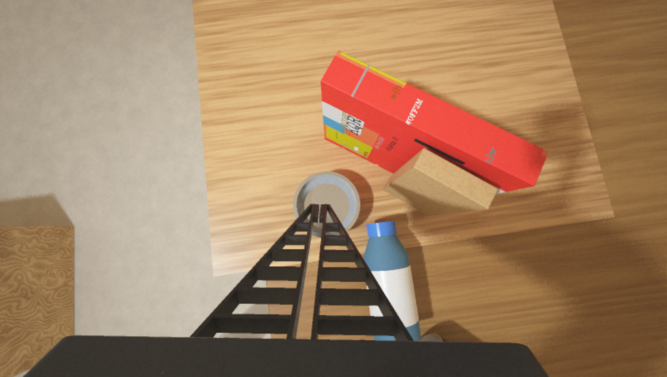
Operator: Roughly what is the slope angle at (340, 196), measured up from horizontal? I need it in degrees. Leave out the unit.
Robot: 0
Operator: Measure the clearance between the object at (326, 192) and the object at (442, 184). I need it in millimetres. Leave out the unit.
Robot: 32
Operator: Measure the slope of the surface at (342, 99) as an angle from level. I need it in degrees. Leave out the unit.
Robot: 90
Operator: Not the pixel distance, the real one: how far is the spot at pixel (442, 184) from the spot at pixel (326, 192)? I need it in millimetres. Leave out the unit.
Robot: 140
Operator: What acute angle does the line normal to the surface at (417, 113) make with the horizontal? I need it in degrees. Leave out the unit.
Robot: 90
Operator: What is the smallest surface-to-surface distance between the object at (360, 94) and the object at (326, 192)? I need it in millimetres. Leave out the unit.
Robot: 34
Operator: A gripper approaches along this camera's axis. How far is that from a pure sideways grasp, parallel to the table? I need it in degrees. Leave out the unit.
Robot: 82
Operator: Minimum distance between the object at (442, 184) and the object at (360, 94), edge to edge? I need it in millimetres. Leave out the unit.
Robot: 6
